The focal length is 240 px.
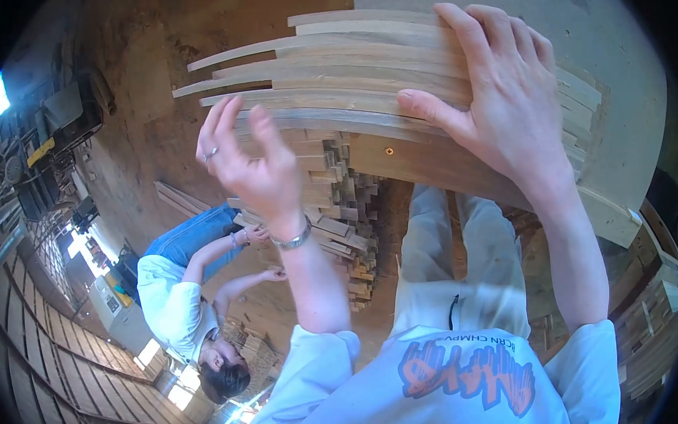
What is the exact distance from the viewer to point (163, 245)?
791mm

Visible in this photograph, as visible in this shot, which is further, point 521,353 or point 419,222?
point 419,222

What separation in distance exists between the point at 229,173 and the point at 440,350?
302 millimetres

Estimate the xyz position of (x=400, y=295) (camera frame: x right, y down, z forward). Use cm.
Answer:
(15.1, 20.0, 54.2)

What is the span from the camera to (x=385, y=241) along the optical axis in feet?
4.42

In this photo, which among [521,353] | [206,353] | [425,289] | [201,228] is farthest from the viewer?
[201,228]

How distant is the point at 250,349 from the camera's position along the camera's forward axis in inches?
112.62

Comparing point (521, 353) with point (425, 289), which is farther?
point (425, 289)

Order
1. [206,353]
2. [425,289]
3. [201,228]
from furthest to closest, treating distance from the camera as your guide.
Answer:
[201,228] → [206,353] → [425,289]

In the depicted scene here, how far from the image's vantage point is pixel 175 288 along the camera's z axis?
2.133 ft

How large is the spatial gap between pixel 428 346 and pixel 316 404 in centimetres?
15.1

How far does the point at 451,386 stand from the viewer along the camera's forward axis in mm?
168

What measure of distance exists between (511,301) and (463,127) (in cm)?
42.1

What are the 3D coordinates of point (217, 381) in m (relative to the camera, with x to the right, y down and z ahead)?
(-0.410, 0.562, 0.575)

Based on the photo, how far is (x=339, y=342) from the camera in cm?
27.5

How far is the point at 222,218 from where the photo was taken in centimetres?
103.3

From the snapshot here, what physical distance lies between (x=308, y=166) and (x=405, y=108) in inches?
21.55

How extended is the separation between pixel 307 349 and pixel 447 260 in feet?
1.55

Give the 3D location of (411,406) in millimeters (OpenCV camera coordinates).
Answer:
(71, 180, 161)

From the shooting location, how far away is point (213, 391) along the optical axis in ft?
1.84

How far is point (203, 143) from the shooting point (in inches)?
7.97

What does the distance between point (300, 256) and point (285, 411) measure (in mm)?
180
